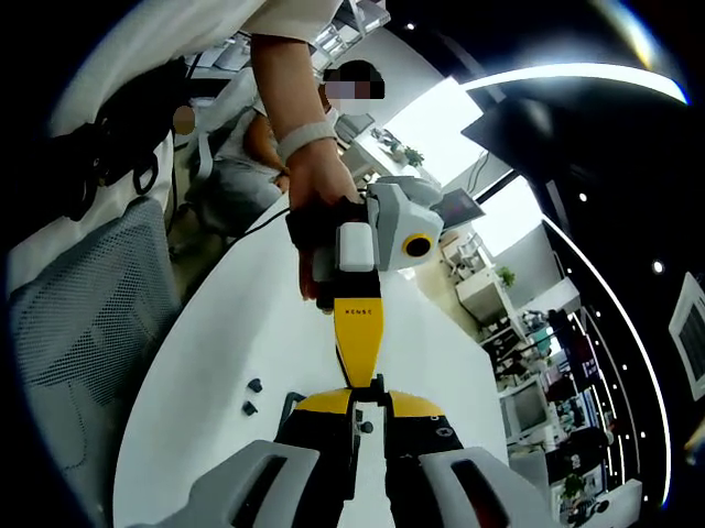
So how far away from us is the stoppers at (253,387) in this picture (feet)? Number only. 0.8
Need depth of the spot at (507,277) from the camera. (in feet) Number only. 12.3
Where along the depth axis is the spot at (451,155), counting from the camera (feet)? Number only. 11.7
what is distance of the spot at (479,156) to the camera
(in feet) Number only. 11.3
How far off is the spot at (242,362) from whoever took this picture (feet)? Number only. 0.9
